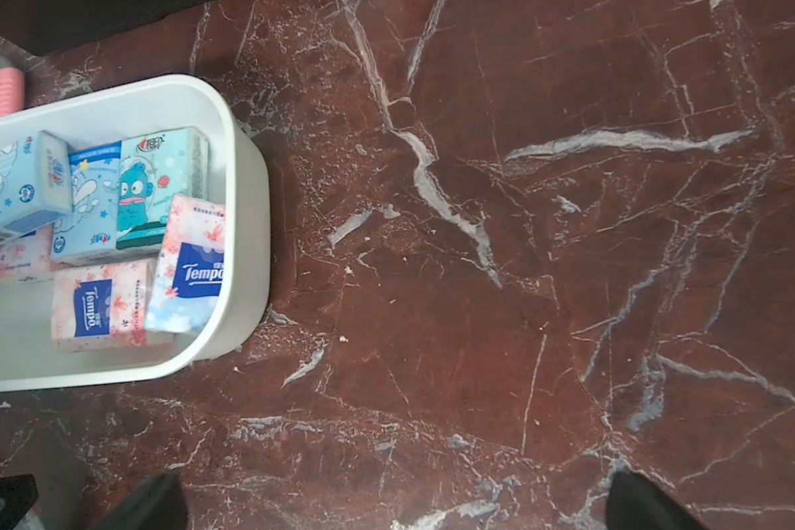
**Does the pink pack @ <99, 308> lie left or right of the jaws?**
left

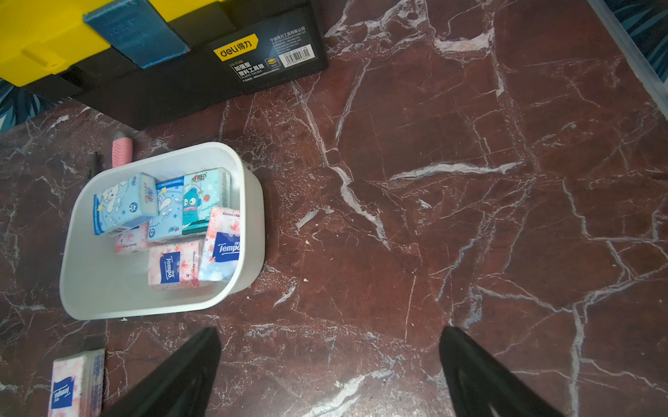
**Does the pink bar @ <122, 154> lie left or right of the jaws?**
left

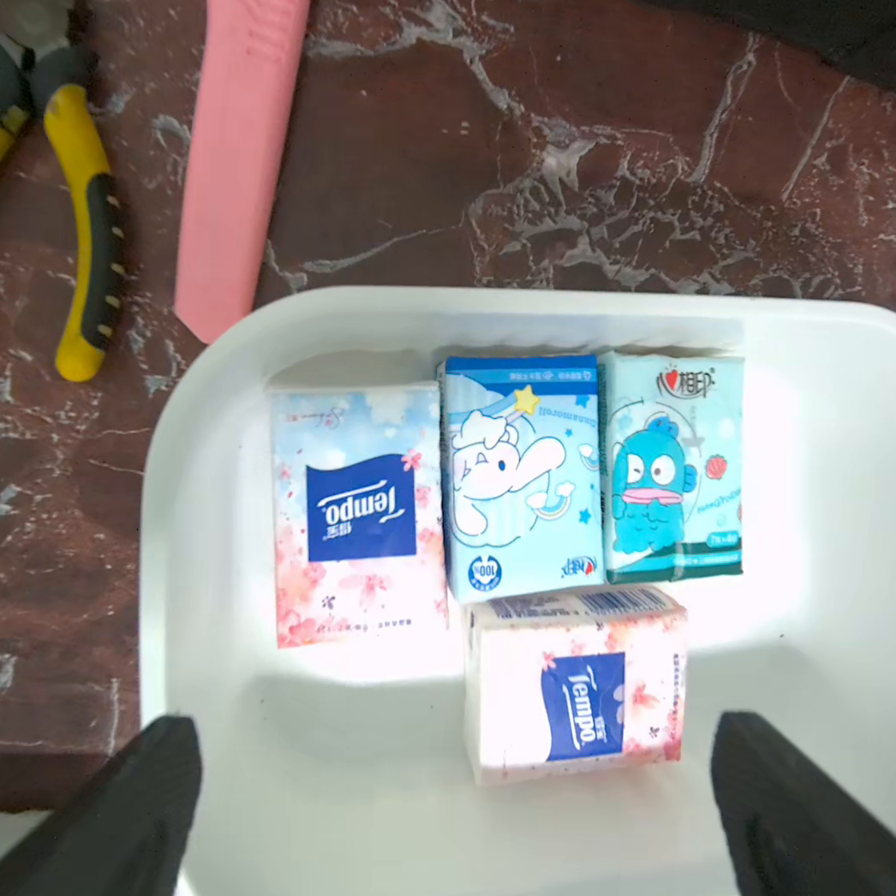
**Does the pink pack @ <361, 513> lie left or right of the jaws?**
left

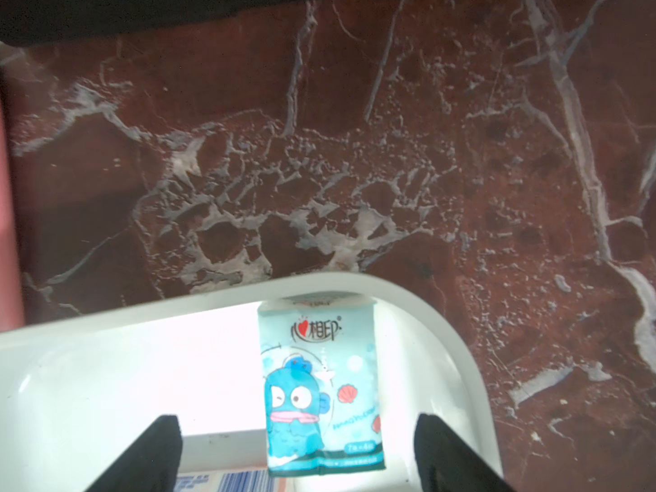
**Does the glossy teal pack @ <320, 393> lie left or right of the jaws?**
right

